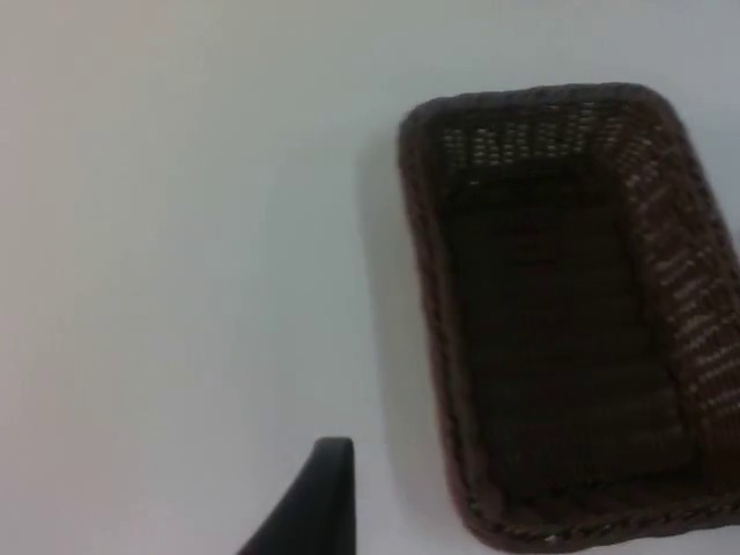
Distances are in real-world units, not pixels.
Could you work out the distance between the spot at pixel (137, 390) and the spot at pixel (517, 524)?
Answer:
0.243 metres
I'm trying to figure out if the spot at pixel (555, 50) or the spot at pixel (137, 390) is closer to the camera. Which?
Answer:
the spot at pixel (137, 390)
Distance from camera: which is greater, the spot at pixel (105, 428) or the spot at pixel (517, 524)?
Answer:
the spot at pixel (105, 428)
